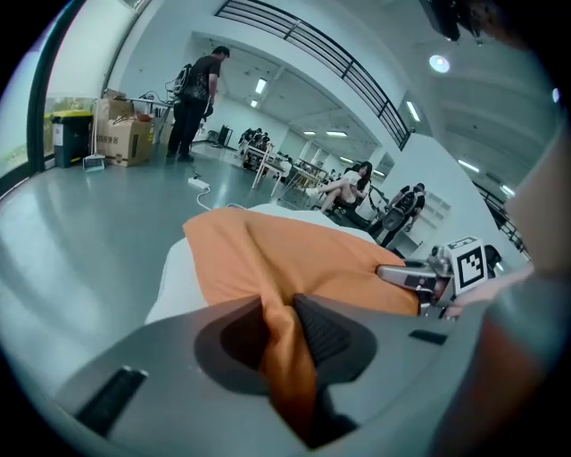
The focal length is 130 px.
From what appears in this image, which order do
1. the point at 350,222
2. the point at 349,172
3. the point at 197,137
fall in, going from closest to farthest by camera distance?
1. the point at 349,172
2. the point at 350,222
3. the point at 197,137

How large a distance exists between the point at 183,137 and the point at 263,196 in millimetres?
1497

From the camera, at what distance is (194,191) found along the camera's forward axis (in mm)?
1110

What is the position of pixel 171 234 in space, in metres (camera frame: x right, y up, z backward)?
(-0.649, -0.036, -0.645)

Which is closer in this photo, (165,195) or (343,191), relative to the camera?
(165,195)

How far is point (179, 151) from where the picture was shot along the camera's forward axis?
5.086ft

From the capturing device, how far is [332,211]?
223.4cm

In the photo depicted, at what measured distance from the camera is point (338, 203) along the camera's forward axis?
2.015 meters

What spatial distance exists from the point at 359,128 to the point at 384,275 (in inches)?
196.59

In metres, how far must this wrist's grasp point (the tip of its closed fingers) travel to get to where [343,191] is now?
2.041

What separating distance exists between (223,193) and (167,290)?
123.7 centimetres

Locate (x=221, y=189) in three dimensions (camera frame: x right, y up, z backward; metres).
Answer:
(-0.694, 0.428, -1.387)

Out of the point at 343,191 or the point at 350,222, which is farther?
the point at 350,222

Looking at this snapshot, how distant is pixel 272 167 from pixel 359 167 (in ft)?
4.753

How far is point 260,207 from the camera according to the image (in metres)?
0.654

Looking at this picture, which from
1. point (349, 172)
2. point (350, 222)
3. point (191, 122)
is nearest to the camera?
point (191, 122)

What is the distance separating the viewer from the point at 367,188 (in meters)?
2.020

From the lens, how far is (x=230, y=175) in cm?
192.4

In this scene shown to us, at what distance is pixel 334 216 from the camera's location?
2.311 metres

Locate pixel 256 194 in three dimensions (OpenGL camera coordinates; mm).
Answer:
(-372, 457, -1754)

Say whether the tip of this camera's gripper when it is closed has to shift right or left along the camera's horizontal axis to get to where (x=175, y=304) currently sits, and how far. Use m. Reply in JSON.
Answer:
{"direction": "left", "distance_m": 0.282}

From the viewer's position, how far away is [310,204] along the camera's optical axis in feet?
8.080

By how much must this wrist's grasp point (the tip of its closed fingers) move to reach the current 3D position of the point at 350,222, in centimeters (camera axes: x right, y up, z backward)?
(163.7, 19.0, -305.3)

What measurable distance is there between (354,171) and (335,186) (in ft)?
2.075

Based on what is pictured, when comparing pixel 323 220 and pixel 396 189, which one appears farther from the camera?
pixel 396 189

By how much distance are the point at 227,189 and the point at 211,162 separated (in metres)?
1.181
